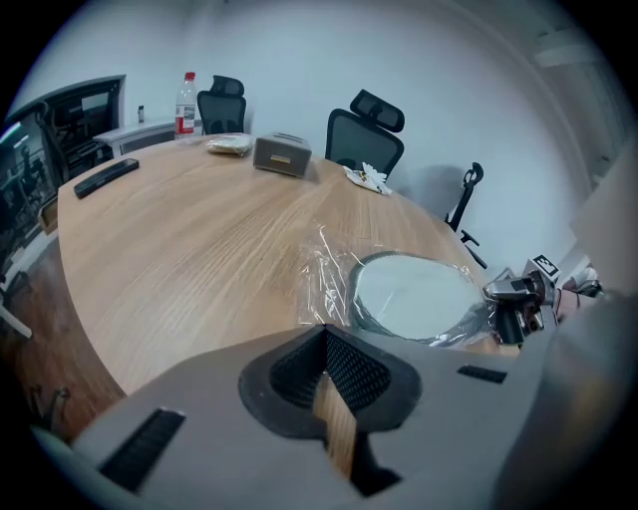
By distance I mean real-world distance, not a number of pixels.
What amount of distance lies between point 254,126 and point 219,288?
1.780 meters

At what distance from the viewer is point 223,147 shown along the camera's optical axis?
0.289 meters

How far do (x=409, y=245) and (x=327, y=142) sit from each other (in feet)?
2.586

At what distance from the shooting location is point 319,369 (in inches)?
3.64

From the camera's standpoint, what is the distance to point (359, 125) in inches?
27.80

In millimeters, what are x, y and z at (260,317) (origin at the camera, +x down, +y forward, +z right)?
(48, 102, -44)

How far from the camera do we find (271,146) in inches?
10.35

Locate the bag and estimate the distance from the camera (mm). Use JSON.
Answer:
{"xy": [333, 274], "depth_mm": 156}

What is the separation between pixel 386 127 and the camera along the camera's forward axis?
0.722 meters

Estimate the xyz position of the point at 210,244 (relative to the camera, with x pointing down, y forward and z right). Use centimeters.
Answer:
(-0.8, 12.9, -10.8)

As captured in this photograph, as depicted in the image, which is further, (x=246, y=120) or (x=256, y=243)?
(x=246, y=120)

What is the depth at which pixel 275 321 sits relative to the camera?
0.104m

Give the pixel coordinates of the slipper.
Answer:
[415,299]

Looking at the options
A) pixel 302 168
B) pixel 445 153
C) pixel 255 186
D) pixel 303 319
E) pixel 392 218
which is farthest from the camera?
pixel 445 153

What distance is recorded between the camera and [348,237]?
0.215 meters

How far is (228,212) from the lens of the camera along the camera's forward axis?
6.66 inches

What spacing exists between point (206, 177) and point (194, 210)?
11.0 cm

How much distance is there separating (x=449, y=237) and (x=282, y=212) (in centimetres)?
58.7

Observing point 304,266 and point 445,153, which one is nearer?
point 304,266
